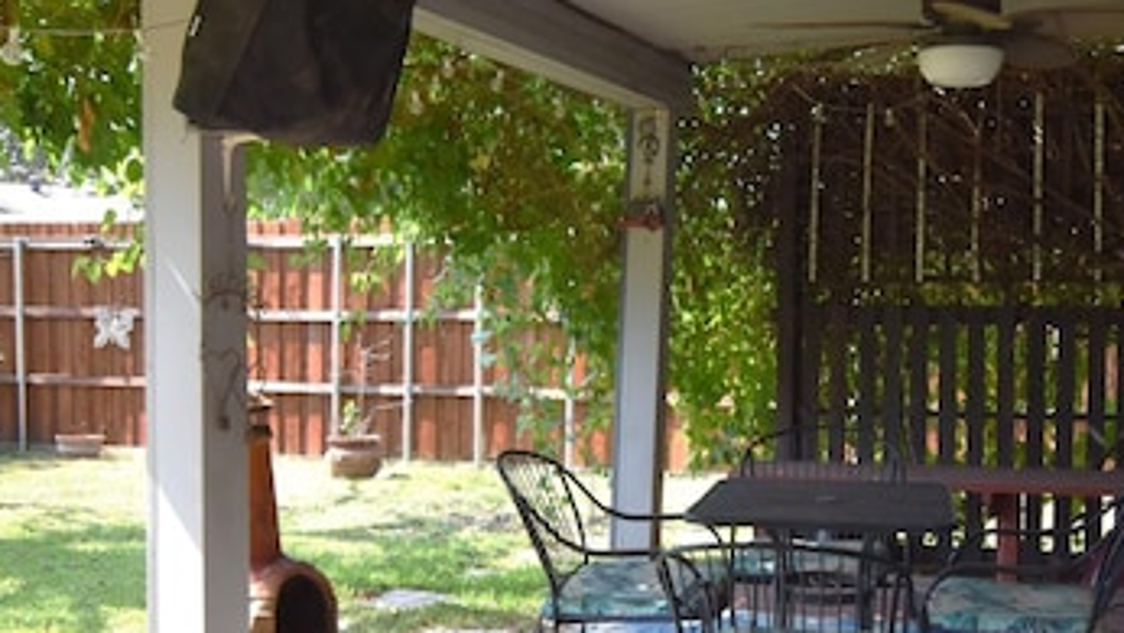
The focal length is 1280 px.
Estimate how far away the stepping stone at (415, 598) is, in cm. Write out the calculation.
Edges: (373, 602), (447, 596)
Physical size ≈ 32.3 cm
Apparent size = √((447 − 373)² + (602 − 596)²) = 74 px
Distance from the camera = focal length × physical size ÷ apparent size = 1280 × 32.3 ÷ 74 = 558.7 cm
